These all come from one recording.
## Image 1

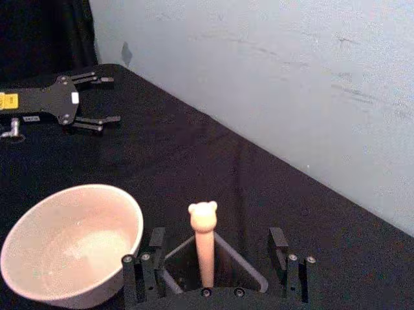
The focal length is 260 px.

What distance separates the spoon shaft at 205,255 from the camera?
~19.6 centimetres
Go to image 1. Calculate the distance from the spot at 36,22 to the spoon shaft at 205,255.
~92.3 centimetres
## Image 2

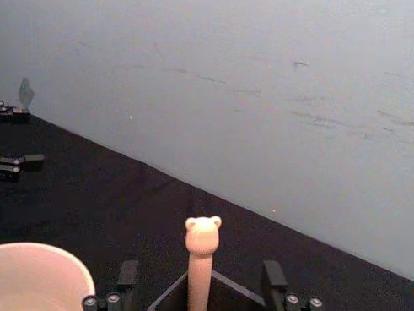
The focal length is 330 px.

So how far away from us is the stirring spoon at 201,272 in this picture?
~18.7 centimetres
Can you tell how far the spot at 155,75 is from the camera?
~54.2 centimetres
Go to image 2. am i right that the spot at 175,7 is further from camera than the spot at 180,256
Yes
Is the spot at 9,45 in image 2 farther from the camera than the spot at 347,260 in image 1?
Yes
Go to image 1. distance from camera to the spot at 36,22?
~78.0 centimetres
